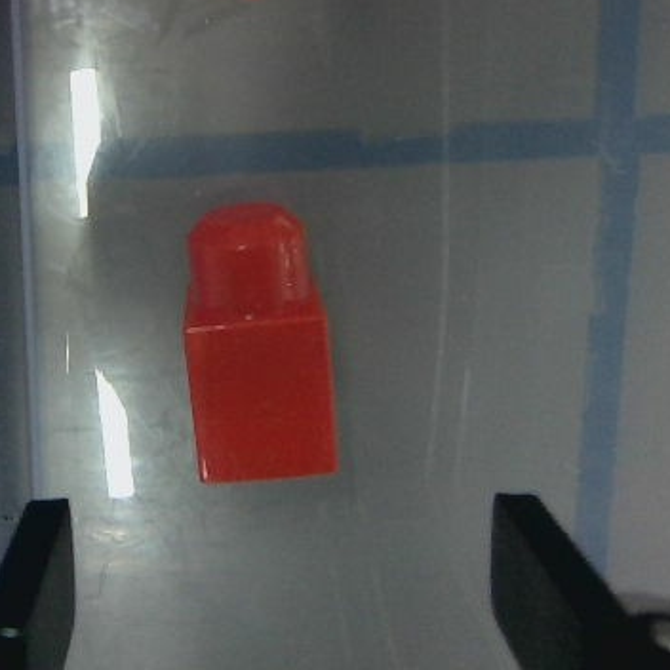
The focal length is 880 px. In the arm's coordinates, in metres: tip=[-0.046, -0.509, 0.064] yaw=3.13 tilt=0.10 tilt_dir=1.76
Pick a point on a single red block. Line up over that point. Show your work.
Single red block: at (261, 349)
Going straight down, the gripper lands at: (265, 446)
Gap right in the picture ~ 0.000 m
Gap up in the picture ~ 0.023 m
Picture right, in the arm's axes = (cos(yaw), sin(yaw)) = (cos(3.13), sin(3.13)) = (-1.000, 0.012)
Picture up, in the arm's axes = (-sin(yaw), cos(yaw)) = (-0.012, -1.000)
Move = gap right * picture right + gap up * picture up = 0.000 * (-1.000, 0.012) + 0.023 * (-0.012, -1.000) = (0.000, -0.023) m
New position = tip + move = (-0.046, -0.509) + (0.000, -0.023) = (-0.046, -0.532) m
Distance to move = sqrt(0.000**2 + (-0.023)**2) = 0.023 m
Lined up already (within 0.02 m)? 0.023 >= 0.02, so no
